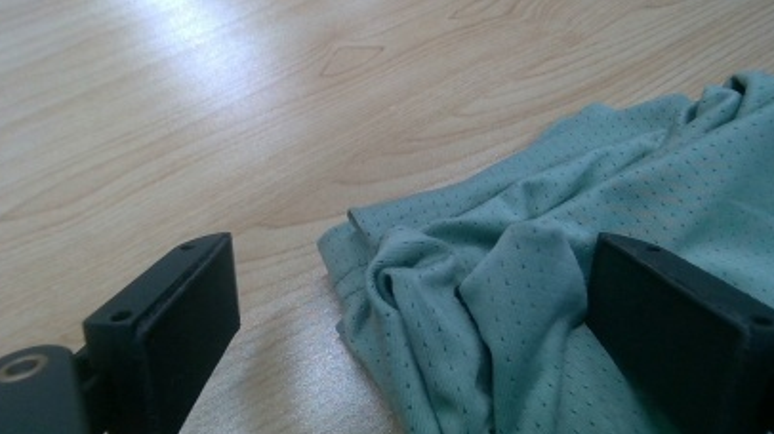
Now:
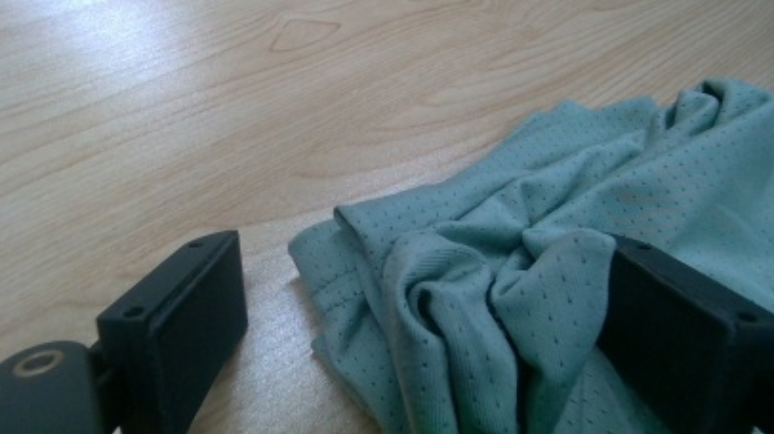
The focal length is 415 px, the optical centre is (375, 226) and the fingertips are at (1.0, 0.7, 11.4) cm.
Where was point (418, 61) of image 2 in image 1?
[454, 75]
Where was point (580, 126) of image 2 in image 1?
[600, 128]
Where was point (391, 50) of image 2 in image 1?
[430, 67]
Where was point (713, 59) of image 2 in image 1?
out of view
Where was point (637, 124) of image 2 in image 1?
[665, 123]
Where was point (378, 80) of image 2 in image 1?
[415, 95]
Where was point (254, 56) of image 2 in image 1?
[306, 81]
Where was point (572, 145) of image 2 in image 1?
[590, 147]
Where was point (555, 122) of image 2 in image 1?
[576, 126]
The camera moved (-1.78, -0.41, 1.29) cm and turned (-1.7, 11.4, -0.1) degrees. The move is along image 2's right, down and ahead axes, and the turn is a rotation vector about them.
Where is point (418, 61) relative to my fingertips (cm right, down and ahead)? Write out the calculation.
In image 1: (454, 75)
Lens distortion: small
Corrected for the turn = (454, 75) rotated by (1.7, -11.4, 0.1) degrees = (371, 64)
Parallax in x = 371 - 418 = -47 px
Pixels from centre = 371 - 375 = -4 px
Depth = (focal length · move right - pixels from centre · move ahead) / parallax = (415 · (-1.78) - (-4) · 1.29) / (-47) = (-738.7 - (-5.16)) / (-47) = -733.54 / (-47) = 15.6 cm
Right of the camera = (x - centre x) · depth / focal length = (418 - 375) · 15.6 / 415 = 1.6 cm
Down from the camera = (y - centre y) · depth / focal length = (61 - 226) · 15.6 / 415 = -6.2 cm
From the fingertips = (right, down, depth) - fingertips = (1.6, -6.2, 15.6) - (1.0, 0.7, 11.4) = (0.6, -6.9, 4.2) cm
If I closed now, would that point be between the fingertips? no
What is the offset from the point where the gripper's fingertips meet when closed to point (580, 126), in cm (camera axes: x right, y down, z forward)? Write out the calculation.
In image 1: (600, 128)
Lens distortion: small
Corrected for the turn = (600, 128) rotated by (1.7, -11.4, 0.1) degrees = (504, 124)
Parallax in x = 504 - 580 = -76 px
Pixels from centre = 504 - 375 = 129 px
Depth = (focal length · move right - pixels from centre · move ahead) / parallax = (415 · (-1.78) - 129 · 1.29) / (-76) = (-738.7 - 166.41) / (-76) = -905.11 / (-76) = 11.9 cm
Right of the camera = (x - centre x) · depth / focal length = (580 - 375) · 11.9 / 415 = 5.9 cm
Down from the camera = (y - centre y) · depth / focal length = (126 - 226) · 11.9 / 415 = -2.9 cm
From the fingertips = (right, down, depth) - fingertips = (5.9, -2.9, 11.9) - (1.0, 0.7, 11.4) = (4.9, -3.6, 0.5) cm
If I closed now, would that point be between the fingertips? no
